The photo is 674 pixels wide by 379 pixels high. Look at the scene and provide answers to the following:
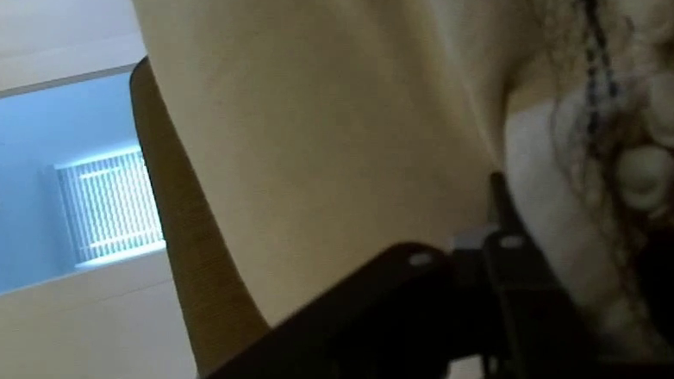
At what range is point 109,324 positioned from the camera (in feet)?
8.426

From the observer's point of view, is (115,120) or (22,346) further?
(115,120)

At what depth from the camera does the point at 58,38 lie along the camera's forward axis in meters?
2.746

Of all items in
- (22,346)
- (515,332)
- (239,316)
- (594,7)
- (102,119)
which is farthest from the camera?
(102,119)

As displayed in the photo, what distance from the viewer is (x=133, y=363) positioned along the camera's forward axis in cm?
255.3

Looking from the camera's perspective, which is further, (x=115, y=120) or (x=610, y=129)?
(x=115, y=120)

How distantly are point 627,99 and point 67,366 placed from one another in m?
2.694

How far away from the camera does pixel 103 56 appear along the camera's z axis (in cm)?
277.2

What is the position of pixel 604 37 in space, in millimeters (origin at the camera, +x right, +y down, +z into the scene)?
(54, -31, 121)

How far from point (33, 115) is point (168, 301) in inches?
51.04

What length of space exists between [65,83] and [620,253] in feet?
9.581

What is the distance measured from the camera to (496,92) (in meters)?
0.133

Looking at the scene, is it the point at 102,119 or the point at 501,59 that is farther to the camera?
the point at 102,119

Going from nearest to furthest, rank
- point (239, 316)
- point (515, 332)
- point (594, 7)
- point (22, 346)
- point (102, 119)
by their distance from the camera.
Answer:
point (515, 332), point (594, 7), point (239, 316), point (22, 346), point (102, 119)

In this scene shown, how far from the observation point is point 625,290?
4.30 inches

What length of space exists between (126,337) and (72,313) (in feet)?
0.699

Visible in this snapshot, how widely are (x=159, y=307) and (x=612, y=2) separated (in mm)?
2638

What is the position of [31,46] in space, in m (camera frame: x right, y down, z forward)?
(-1.221, -0.584, 2.722)

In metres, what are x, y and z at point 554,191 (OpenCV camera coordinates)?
(0.042, 0.001, 0.119)

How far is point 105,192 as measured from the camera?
11.159 feet

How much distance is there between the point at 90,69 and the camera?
275.5cm

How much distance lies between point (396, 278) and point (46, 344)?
2687 millimetres

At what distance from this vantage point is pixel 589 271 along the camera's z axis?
11.4 cm
